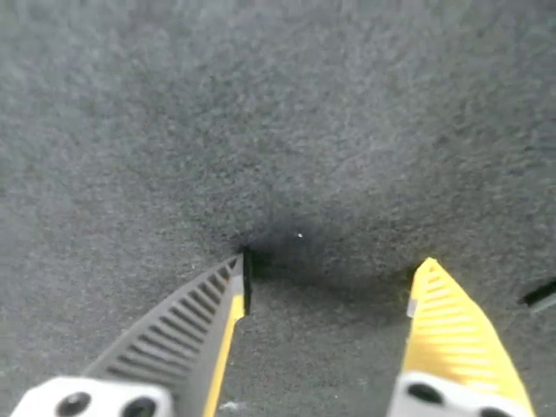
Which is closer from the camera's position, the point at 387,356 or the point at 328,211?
the point at 328,211

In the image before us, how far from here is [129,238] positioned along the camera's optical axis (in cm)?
20.5

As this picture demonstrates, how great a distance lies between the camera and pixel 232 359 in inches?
10.49

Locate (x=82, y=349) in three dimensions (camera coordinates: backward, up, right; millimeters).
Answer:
(-274, -101, -129)

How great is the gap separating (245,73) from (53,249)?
0.146 metres

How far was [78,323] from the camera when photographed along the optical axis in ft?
0.838

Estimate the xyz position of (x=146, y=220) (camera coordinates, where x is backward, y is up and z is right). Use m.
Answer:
(-0.196, -0.008, -0.060)

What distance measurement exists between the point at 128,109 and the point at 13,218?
9.6cm

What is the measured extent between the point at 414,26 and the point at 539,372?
9.27 inches

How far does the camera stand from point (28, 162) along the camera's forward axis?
18.0cm

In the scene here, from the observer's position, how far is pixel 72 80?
0.155 m

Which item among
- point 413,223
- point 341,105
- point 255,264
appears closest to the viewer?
point 341,105

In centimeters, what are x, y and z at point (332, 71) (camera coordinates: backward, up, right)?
(-14.4, 4.8, 2.3)

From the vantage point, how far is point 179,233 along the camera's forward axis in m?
0.199

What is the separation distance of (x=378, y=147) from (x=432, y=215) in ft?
0.146

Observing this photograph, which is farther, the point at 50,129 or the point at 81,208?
the point at 81,208

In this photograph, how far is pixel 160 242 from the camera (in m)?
0.205

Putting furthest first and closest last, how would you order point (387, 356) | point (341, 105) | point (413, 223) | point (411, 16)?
point (387, 356), point (413, 223), point (341, 105), point (411, 16)

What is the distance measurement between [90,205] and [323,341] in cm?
15.6

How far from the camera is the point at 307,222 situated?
0.618 ft

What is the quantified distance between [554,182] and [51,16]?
20.5cm

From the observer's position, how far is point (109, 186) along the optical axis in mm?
185

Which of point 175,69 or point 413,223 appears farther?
point 413,223
